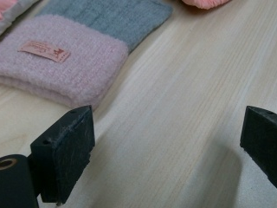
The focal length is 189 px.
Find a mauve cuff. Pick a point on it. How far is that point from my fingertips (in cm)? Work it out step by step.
Where the fingertips would meet: pixel (167, 116), depth ~ 11.4 cm
Mauve cuff: pixel (54, 61), depth ~ 11.0 cm
Forward = object depth - fingertip depth = 11.0 - 11.4 = -0.4 cm
Right of the fingertips ~ -6.7 cm
Down from the fingertips ~ -3.3 cm
Total distance = sqrt(forward**2 + right**2 + down**2) = sqrt((-0.4)**2 + (-6.7)**2 + (-3.3)**2) = 7.5 cm
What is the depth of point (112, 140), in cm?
10.7
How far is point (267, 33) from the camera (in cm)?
15.7
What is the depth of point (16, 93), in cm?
12.1
